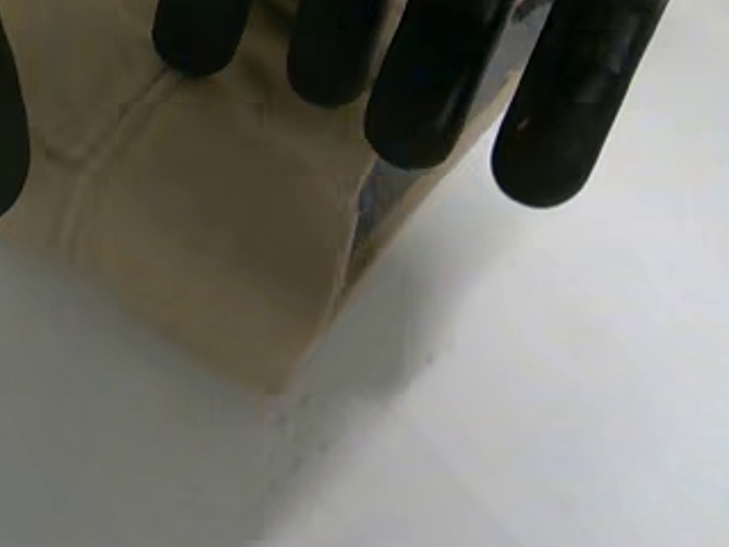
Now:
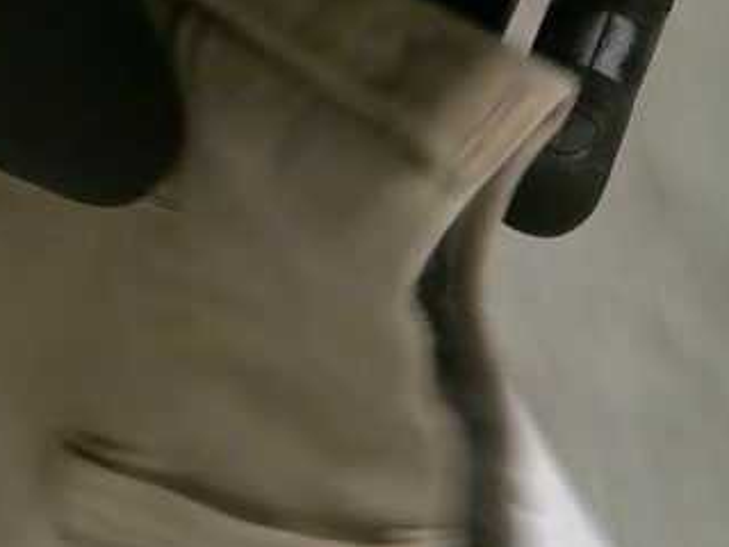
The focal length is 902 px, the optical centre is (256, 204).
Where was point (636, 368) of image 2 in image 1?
out of view
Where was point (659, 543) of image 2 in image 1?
out of view
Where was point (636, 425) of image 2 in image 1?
out of view
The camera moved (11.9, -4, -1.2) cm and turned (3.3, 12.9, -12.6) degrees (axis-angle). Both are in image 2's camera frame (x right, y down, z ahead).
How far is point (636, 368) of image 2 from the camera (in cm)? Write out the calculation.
In image 1: out of view, so can't triangulate
Depth by eye: about 58.6 cm
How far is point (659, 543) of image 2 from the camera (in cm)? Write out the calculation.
In image 1: out of view, so can't triangulate
Depth by eye: about 59.2 cm
